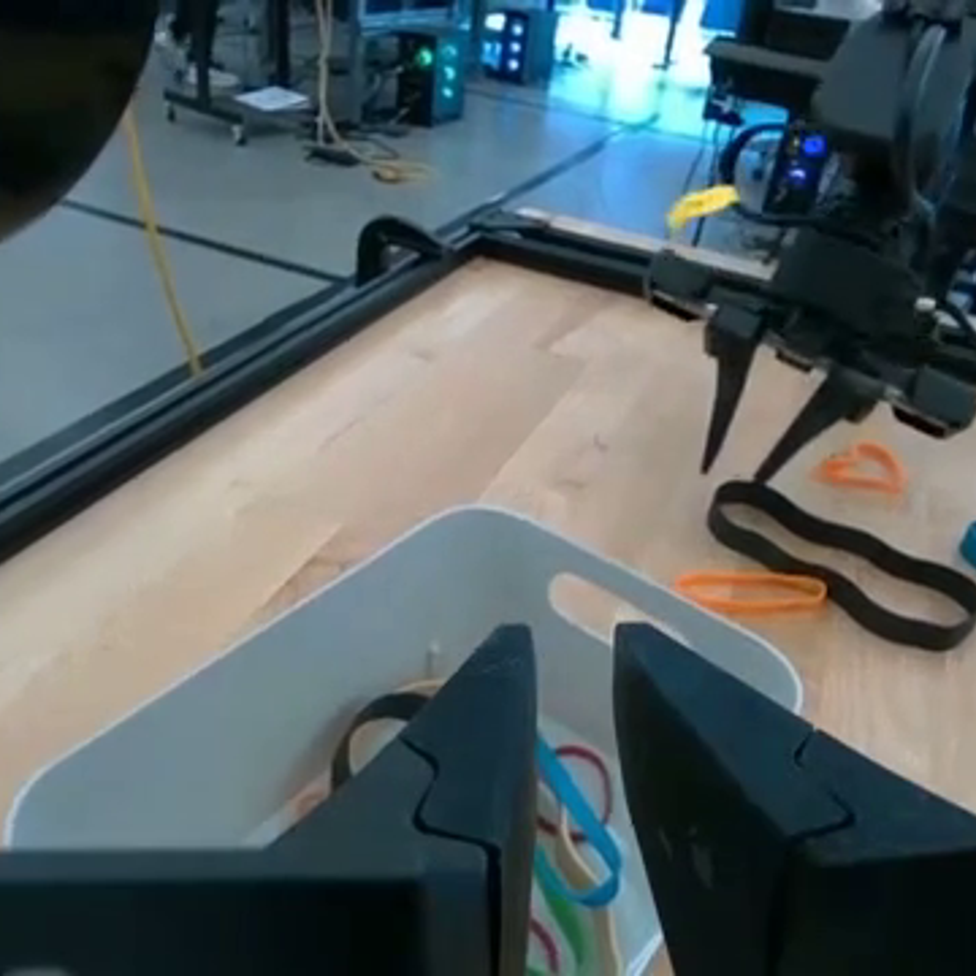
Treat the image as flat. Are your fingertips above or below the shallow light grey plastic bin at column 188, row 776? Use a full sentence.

In the image, the fingertips are above the shallow light grey plastic bin at column 188, row 776.

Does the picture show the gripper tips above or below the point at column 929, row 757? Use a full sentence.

In the picture, the gripper tips are above the point at column 929, row 757.

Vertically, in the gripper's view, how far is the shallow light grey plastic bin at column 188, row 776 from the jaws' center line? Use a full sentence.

The gripper's vertical error to the shallow light grey plastic bin, expressed in its own frame, is 0.11 m down.

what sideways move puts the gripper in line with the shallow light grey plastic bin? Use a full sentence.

The lateral shift required before the jaws line up with the shallow light grey plastic bin is 0.10 m to the left.

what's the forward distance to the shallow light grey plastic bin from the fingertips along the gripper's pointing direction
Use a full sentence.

The remaining forward travel before the fingers are even with the shallow light grey plastic bin is 0.11 m.

